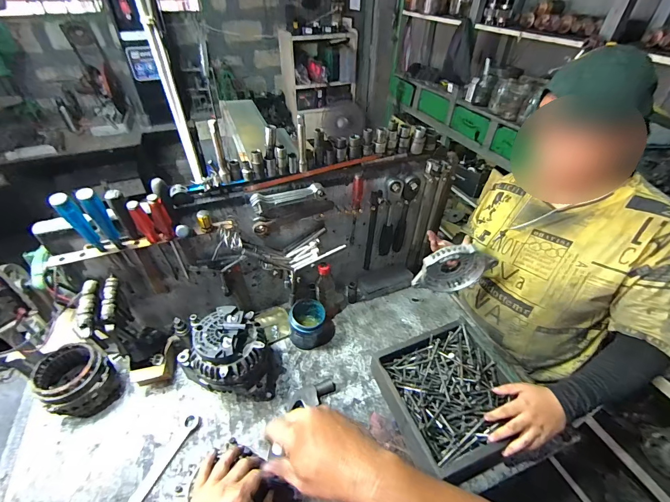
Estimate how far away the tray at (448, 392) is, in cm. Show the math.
Opposite edges: (420, 335), (483, 471)
Actual size ≈ 32.2 cm
Apparent size = √((483 − 420)² + (471 − 335)²) = 150 px
Focal length ≈ 330 px
Depth = focal length × actual size ÷ apparent size = 330 × 32.2 ÷ 150 = 70.8 cm
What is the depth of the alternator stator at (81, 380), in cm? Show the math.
Opposite edges: (29, 380), (122, 380)
Actual size ≈ 20.5 cm
Apparent size = 122 − 29 = 93 px
Depth = focal length × actual size ÷ apparent size = 330 × 20.5 ÷ 93 = 72.7 cm
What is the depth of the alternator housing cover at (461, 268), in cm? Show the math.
Opposite edges: (411, 285), (488, 254)
Actual size ≈ 19.2 cm
Apparent size = √((488 − 411)² + (285 − 254)²) = 83 px
Depth = focal length × actual size ÷ apparent size = 330 × 19.2 ÷ 83 = 76.3 cm
